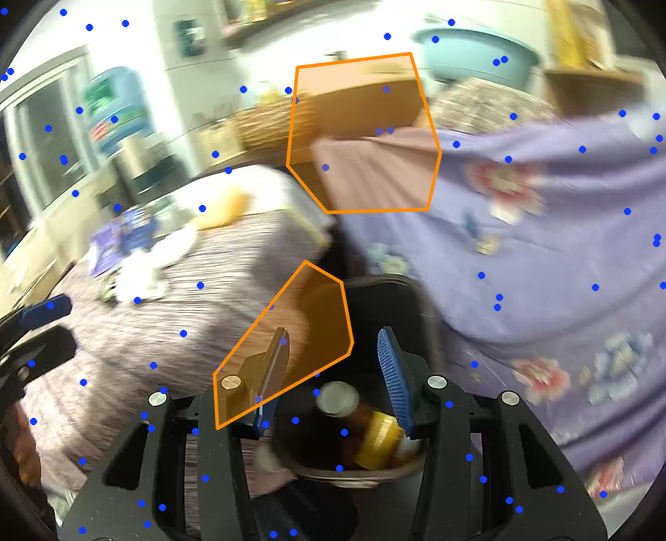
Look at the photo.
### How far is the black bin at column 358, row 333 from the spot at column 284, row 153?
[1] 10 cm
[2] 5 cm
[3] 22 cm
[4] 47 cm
4

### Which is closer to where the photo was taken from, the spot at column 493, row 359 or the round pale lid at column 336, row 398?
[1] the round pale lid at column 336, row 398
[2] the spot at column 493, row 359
1

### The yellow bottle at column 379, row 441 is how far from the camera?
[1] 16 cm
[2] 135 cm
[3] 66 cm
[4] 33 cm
4

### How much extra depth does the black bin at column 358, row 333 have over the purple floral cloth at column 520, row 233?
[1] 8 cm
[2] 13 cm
2

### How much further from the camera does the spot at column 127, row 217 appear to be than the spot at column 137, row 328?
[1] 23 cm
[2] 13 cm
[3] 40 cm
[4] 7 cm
2

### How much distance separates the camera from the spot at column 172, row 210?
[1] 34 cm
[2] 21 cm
1

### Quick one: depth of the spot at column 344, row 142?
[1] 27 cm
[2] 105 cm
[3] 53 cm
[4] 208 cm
3

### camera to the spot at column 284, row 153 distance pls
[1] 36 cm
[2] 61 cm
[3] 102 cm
2

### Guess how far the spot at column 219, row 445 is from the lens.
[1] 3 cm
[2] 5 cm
2

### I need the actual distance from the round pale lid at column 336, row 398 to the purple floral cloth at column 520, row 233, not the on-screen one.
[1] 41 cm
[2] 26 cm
1

